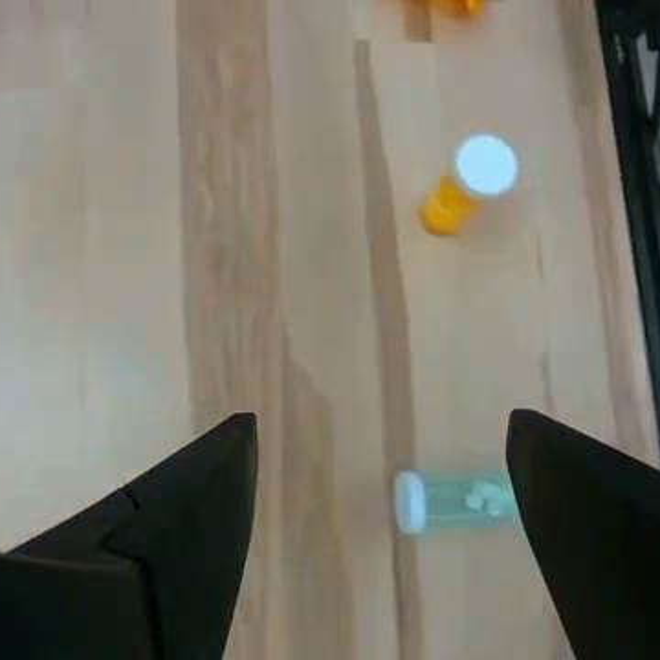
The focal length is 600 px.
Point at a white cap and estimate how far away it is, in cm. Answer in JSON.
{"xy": [488, 162], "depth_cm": 24.5}
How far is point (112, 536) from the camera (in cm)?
6.2
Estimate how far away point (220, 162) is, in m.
0.29
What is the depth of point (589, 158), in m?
0.32
